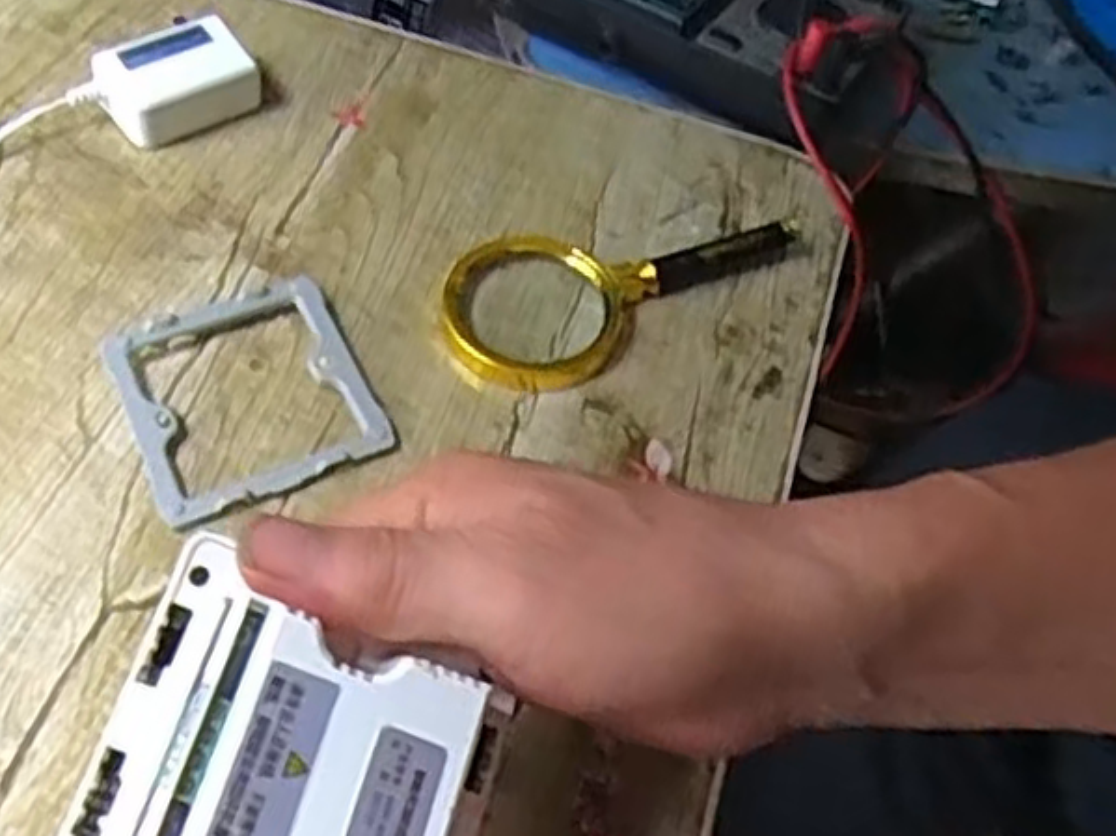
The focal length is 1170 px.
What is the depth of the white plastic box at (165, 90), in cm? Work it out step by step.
Opposite edges: (102, 108), (250, 52)
Actual span ≈ 7.0 cm
Apparent span = √((250 − 102)² + (108 − 52)²) = 158 px
Depth = focal length × actual span ÷ apparent span = 1170 × 7.0 ÷ 158 = 51.8 cm
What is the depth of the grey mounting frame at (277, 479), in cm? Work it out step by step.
Opposite edges: (133, 441), (357, 358)
Actual span ≈ 8.6 cm
Apparent span = √((357 − 133)² + (441 − 358)²) = 239 px
Depth = focal length × actual span ÷ apparent span = 1170 × 8.6 ÷ 239 = 42.1 cm
